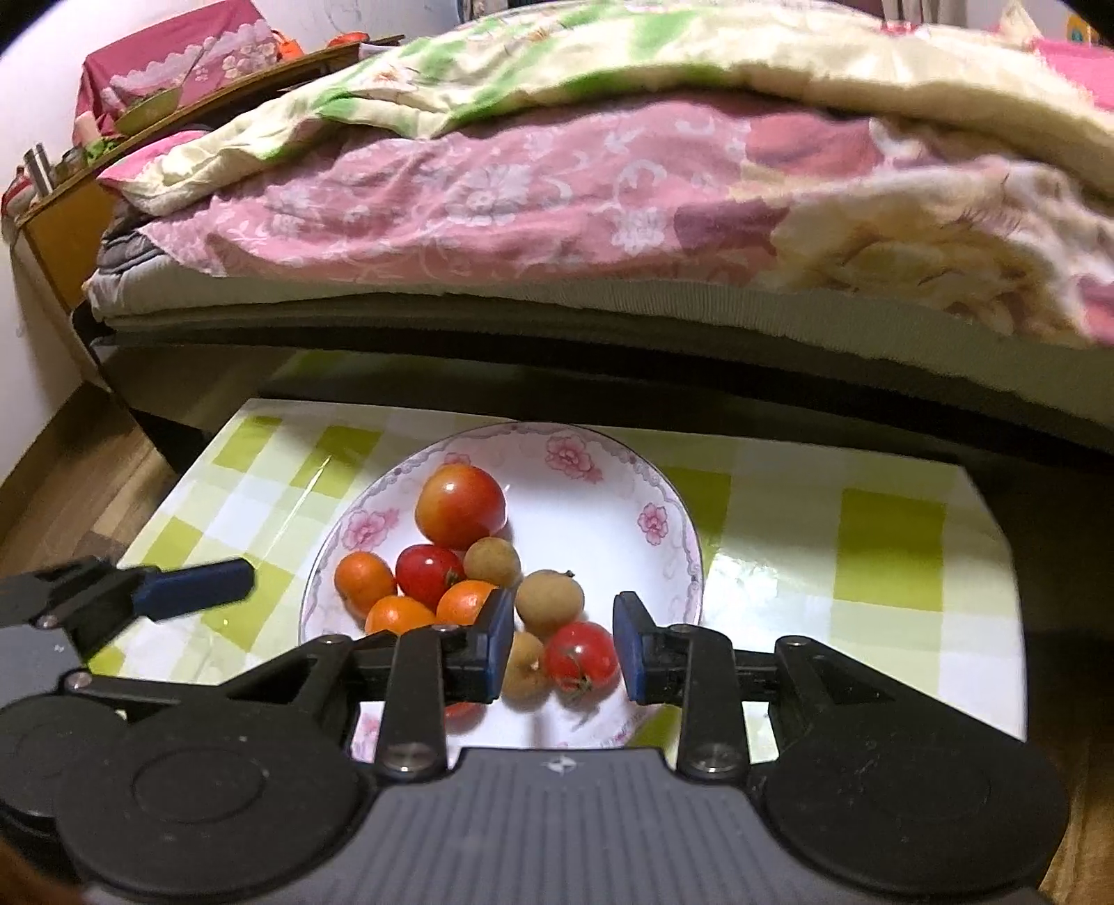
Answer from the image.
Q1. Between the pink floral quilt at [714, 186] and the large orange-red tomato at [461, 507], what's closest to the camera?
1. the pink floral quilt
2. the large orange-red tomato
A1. 1

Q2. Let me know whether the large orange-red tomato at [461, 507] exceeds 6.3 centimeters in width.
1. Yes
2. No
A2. 2

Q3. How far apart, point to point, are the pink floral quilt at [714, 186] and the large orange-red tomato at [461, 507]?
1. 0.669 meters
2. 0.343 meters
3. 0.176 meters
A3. 3

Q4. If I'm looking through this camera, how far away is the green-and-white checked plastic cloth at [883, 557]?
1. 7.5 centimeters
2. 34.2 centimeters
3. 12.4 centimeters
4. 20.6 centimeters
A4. 4

